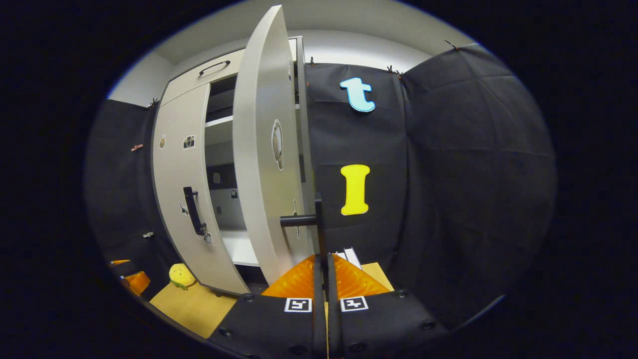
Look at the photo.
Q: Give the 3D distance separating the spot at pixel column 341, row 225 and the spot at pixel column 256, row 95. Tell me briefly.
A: Roughly 736 millimeters in a straight line.
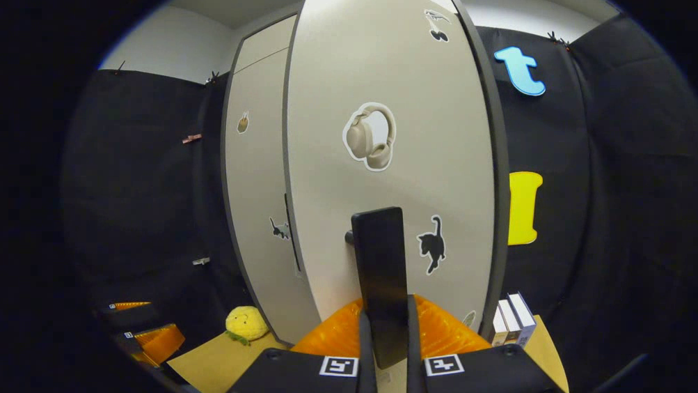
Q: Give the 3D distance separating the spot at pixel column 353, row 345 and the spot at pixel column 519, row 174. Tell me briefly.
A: Roughly 675 millimeters in a straight line.
